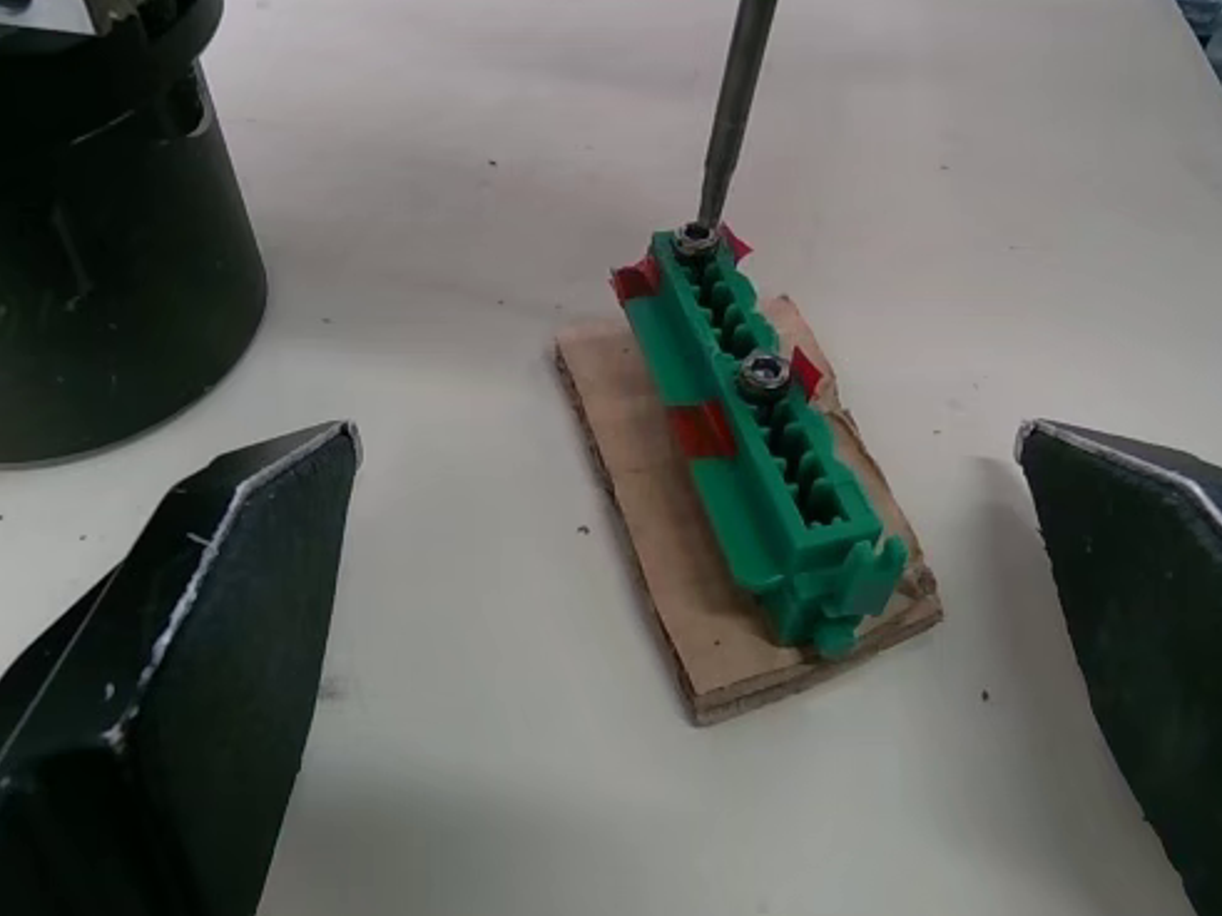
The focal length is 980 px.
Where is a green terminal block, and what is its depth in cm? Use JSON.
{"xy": [800, 533], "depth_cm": 8.5}
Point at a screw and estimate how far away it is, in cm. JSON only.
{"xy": [767, 372], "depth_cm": 9.5}
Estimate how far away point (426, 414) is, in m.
0.114
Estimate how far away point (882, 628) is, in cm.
9.3
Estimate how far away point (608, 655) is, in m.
0.094
